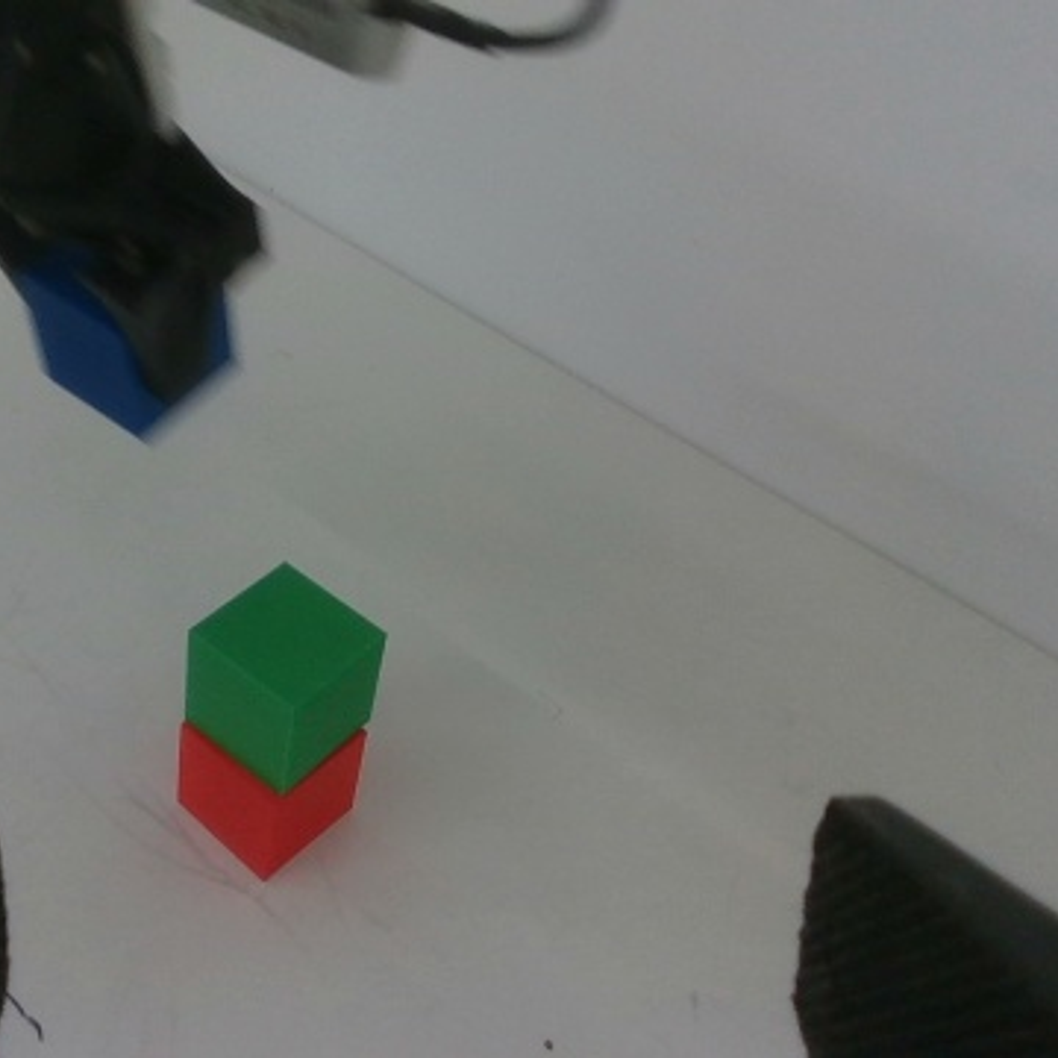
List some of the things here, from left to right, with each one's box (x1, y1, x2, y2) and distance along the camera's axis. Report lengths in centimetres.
red cube: [179, 723, 367, 879]; 49.7 cm
green cube: [185, 564, 385, 794]; 45.2 cm

